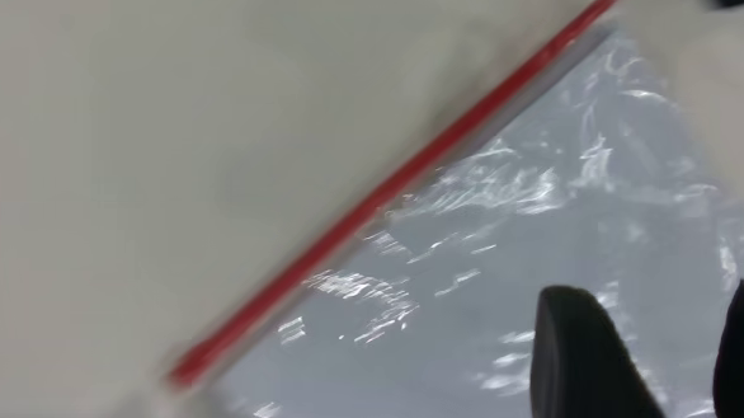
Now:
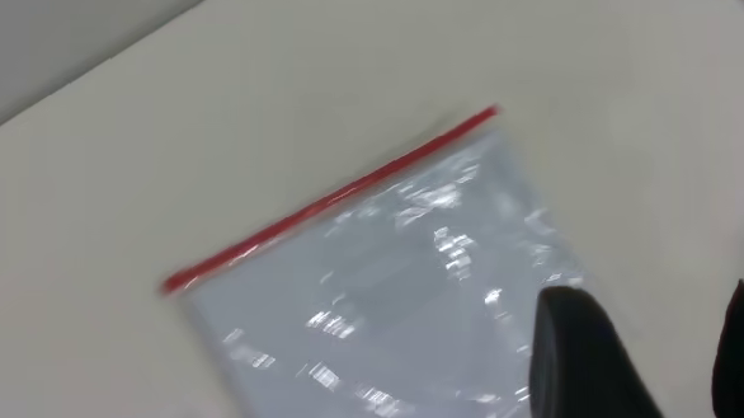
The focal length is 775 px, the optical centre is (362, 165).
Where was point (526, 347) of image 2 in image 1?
on the gripper
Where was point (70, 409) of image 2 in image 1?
out of view
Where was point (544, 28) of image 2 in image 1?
out of view
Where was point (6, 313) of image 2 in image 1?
out of view
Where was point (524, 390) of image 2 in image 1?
on the gripper
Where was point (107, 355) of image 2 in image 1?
out of view
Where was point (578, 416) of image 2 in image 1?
on the gripper
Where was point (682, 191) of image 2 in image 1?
out of view
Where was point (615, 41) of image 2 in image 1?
out of view
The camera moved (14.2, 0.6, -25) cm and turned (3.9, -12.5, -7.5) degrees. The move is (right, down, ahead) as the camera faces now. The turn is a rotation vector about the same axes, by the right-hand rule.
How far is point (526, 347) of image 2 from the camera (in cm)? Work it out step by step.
Match in image 1: it moves with the camera, so can't triangulate
Depth ≈ 10.4 cm
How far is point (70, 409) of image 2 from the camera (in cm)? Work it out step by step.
Match in image 1: out of view, so can't triangulate
Depth ≈ 53.6 cm
